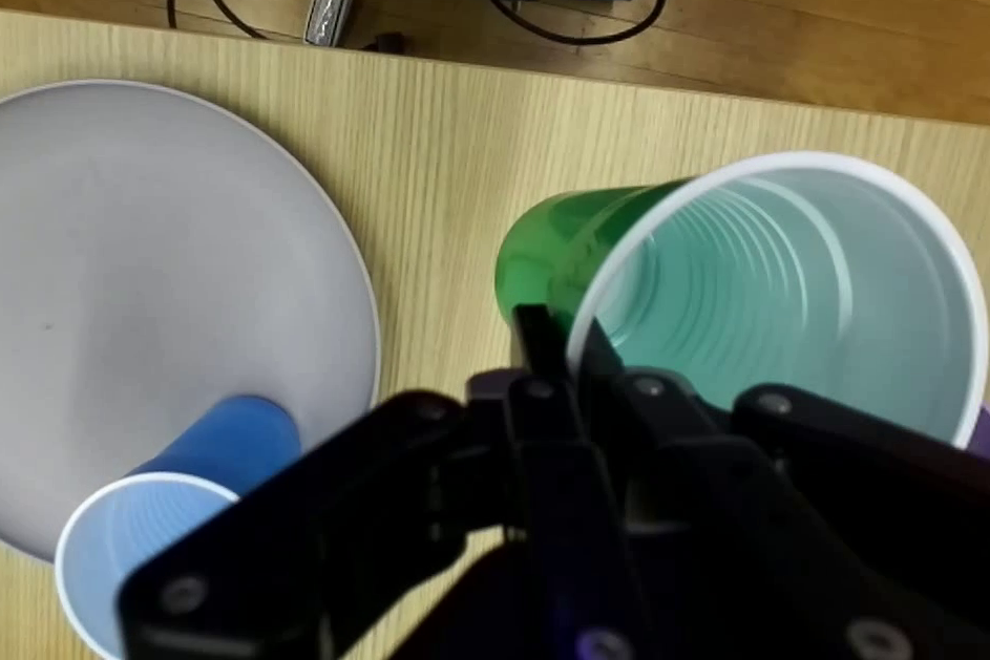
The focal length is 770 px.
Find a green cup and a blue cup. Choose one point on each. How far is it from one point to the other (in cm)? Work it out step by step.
Green cup: at (777, 270), depth: about 20.9 cm
Blue cup: at (235, 448), depth: about 35.6 cm
Gap in the image plane: about 19.7 cm
Depth gap = 35.6 - 20.9 = 14.7 cm
Straight-line distance = sqrt(gap in the image plane^2 + depth gap^2) = sqrt(19.7^2 + 14.7^2) = 24.6 cm
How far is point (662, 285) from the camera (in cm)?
25.9
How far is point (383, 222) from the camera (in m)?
0.396
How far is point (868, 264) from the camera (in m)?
0.176
